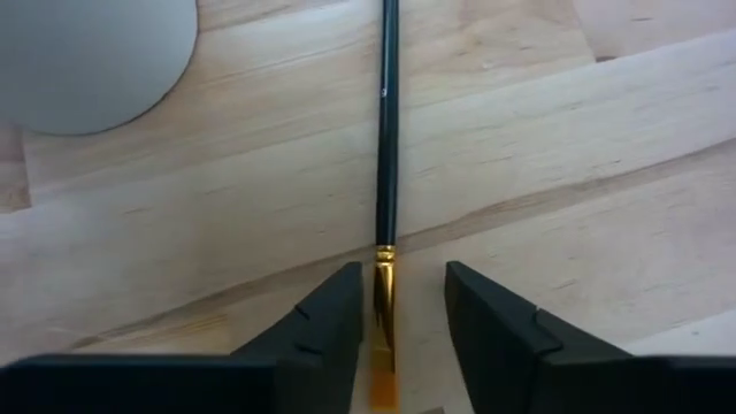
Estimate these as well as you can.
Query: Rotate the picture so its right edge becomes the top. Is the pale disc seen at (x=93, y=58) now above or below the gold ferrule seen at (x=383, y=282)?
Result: below
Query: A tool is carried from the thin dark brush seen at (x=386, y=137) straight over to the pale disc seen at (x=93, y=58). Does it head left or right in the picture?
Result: left
